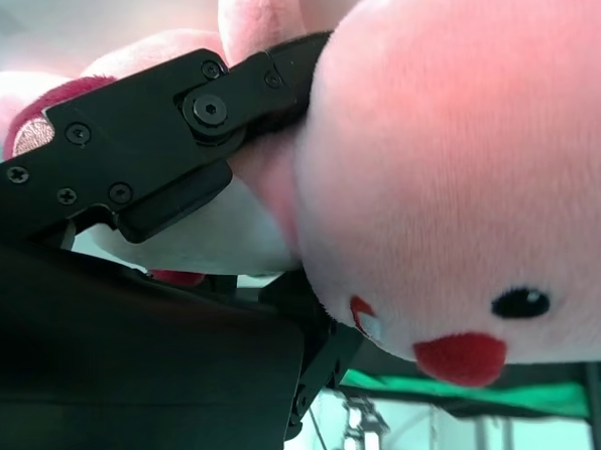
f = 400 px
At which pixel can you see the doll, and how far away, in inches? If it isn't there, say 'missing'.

<438, 174>, 2.8 in

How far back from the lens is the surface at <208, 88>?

3.1 in from the camera.

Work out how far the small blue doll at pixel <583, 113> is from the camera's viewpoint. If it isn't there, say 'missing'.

missing

